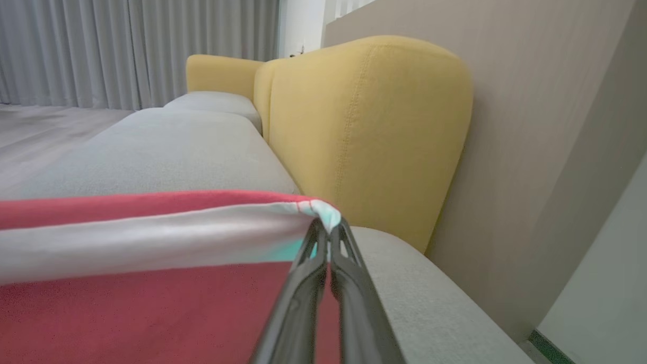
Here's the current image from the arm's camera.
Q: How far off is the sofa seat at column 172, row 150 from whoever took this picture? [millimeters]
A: 673 mm
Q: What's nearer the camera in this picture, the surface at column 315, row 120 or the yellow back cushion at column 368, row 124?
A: the yellow back cushion at column 368, row 124
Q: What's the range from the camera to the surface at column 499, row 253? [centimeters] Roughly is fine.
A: 52 cm
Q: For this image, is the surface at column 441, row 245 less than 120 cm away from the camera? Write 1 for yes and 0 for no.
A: 1
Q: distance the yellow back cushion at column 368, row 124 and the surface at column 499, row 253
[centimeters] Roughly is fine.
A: 38 cm
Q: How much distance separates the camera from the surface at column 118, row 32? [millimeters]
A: 2867 mm
